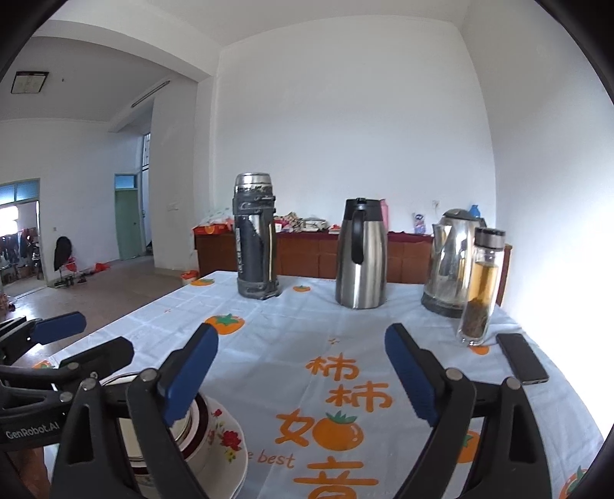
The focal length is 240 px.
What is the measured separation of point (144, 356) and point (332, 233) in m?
2.093

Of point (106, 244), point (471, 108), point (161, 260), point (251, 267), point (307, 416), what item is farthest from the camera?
point (106, 244)

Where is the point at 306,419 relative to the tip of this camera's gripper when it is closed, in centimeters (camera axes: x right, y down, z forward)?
(0.6, 15.0, 10.6)

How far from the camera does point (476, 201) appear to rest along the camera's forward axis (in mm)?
2013

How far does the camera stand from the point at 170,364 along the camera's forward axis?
0.258ft

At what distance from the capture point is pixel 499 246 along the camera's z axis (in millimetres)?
294

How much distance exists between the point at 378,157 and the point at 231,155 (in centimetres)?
188.9

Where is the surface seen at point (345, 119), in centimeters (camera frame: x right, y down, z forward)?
(51.4, -163.6, 230.4)

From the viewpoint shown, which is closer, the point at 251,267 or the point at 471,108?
the point at 251,267

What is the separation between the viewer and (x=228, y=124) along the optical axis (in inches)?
108.68

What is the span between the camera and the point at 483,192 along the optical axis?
1.955 metres

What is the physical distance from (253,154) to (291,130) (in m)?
0.575

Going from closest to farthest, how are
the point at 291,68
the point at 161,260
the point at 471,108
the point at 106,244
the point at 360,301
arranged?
1. the point at 360,301
2. the point at 471,108
3. the point at 291,68
4. the point at 161,260
5. the point at 106,244

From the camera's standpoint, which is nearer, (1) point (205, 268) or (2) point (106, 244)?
(1) point (205, 268)

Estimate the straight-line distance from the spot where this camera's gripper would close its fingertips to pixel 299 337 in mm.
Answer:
319

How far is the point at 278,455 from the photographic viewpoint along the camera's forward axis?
7.20 inches

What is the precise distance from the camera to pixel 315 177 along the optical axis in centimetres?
257.6

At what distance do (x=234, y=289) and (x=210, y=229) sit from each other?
7.118 ft

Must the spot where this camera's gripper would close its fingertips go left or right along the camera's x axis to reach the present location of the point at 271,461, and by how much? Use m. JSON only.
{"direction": "left", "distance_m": 0.030}

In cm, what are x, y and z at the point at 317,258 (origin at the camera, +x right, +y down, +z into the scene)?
(16.6, -4.2, 232.7)

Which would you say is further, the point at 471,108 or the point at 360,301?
the point at 471,108

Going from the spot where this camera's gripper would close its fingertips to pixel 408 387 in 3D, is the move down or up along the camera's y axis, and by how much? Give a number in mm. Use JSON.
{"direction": "down", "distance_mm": 18}

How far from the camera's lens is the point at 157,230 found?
3.531m

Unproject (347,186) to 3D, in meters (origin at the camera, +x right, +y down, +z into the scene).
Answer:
(0.527, -0.846, 2.477)

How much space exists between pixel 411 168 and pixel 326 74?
1.576m

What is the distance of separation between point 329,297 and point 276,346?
258mm

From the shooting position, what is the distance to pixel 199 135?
2.863 metres
